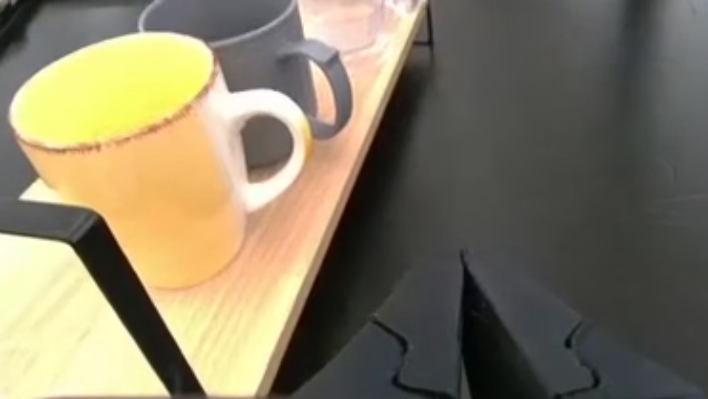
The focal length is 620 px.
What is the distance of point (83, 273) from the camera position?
0.326 m

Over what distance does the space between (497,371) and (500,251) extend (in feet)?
0.933

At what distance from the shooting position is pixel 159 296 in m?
0.305

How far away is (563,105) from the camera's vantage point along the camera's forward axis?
1.466 ft

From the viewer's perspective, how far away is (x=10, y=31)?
2.216 ft

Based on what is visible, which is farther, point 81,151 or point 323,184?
point 323,184

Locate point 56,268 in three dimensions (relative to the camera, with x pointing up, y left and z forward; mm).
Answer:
(-35, 152, 332)

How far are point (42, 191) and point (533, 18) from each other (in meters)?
0.416

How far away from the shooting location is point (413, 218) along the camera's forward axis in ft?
1.267

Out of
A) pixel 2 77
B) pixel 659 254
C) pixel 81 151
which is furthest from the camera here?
pixel 2 77

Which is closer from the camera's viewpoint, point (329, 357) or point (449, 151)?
point (329, 357)

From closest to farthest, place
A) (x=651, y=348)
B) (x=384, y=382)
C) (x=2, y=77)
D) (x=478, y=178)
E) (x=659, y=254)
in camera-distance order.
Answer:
(x=384, y=382)
(x=651, y=348)
(x=659, y=254)
(x=478, y=178)
(x=2, y=77)

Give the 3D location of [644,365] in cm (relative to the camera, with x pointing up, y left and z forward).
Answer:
(-1.7, -3.0, 6.3)

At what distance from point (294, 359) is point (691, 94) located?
1.116ft

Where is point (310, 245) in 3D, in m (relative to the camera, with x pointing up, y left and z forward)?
(-0.023, 0.021, 0.316)

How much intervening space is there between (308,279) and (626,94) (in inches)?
11.50

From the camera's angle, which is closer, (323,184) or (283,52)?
(283,52)

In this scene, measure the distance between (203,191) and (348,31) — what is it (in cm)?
19.2

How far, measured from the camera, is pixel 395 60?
0.420 metres

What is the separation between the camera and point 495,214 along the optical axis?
378 millimetres

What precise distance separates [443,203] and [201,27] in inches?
7.09

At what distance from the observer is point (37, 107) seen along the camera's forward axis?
26.3cm

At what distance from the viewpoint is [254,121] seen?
11.90 inches
